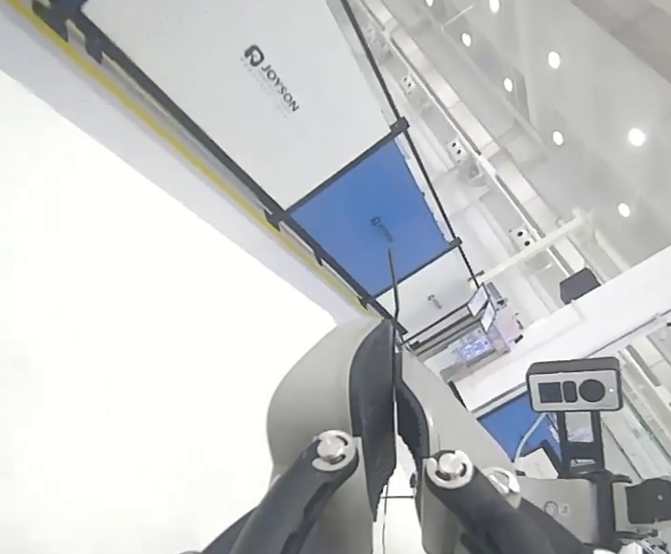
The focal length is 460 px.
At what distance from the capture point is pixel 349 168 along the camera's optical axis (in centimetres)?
279.6

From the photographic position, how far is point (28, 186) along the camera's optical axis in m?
0.354

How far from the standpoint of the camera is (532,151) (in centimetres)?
543.0

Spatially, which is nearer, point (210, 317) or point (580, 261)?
point (210, 317)

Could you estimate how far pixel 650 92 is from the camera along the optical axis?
3.589 metres

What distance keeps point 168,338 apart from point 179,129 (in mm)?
2356

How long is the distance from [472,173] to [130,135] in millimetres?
4429

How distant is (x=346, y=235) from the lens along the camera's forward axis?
126.34 inches

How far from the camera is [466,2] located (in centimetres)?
552.0

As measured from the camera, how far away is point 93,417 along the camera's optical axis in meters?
0.275

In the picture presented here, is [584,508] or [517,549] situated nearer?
[517,549]

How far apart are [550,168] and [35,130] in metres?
5.775

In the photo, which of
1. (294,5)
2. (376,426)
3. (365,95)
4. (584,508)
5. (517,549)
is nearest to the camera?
(517,549)

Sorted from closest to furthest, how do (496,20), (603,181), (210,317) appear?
(210,317) < (603,181) < (496,20)

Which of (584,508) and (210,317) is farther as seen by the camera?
(210,317)

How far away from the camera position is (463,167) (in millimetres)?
5646

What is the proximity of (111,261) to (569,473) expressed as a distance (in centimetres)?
40.0

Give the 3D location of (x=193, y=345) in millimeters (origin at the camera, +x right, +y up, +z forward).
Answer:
(-127, -63, 409)

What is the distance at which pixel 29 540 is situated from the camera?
0.659 ft

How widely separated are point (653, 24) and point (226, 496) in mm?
4606

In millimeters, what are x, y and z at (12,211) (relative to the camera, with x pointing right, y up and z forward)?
(-213, 41, 326)

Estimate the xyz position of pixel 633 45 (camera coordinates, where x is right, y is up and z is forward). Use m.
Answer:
(2.529, 1.956, 3.761)

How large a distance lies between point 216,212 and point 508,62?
4.376 meters
